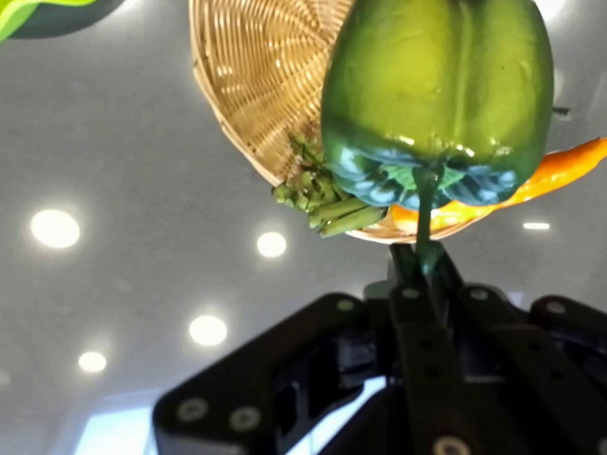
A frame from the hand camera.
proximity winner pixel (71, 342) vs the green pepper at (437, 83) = green pepper at (437, 83)
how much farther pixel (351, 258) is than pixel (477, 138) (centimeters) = 26.7
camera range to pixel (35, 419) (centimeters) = 50.3
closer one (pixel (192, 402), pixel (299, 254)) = pixel (192, 402)
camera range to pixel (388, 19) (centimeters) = 14.0
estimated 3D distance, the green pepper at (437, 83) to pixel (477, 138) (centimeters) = 2.0
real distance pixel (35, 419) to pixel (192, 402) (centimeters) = 51.5
